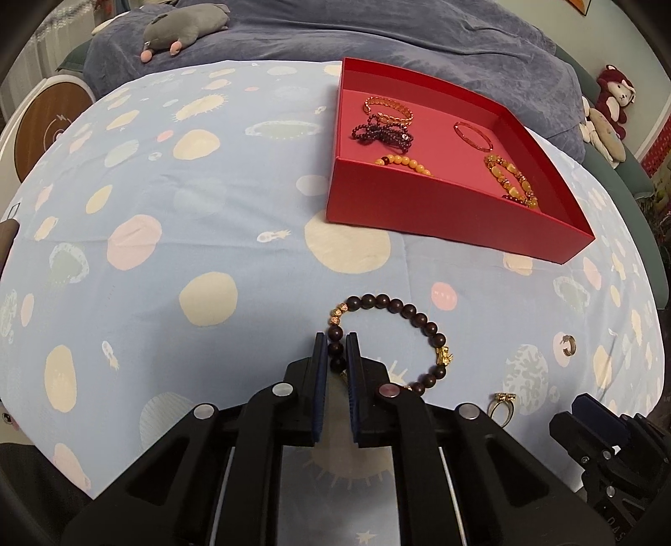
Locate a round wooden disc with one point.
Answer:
[50, 125]

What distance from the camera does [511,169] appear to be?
0.782 ft

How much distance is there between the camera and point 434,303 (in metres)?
0.146

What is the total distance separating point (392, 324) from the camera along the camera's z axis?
136mm

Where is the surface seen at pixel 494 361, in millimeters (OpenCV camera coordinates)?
(98, 55, 132)

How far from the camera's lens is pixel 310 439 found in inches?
2.59

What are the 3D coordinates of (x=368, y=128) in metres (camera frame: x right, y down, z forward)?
(0.030, -0.131, 0.208)

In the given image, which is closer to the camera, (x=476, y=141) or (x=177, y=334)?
(x=177, y=334)

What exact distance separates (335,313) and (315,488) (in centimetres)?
9.2

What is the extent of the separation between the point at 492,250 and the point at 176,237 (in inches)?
8.88

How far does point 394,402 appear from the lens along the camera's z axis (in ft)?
0.232

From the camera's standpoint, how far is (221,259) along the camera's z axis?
141 millimetres

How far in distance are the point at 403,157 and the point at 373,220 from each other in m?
0.087

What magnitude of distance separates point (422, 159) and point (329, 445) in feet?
0.766

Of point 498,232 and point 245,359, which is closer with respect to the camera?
point 245,359

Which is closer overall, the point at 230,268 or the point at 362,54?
the point at 230,268

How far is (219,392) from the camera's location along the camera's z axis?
107 millimetres

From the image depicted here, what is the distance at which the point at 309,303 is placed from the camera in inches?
5.34
